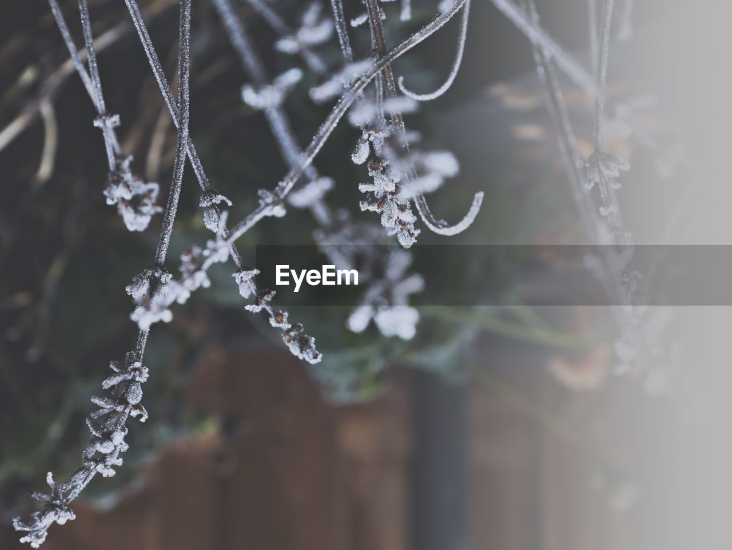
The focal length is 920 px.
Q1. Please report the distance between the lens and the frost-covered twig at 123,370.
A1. roughly 0.191 meters

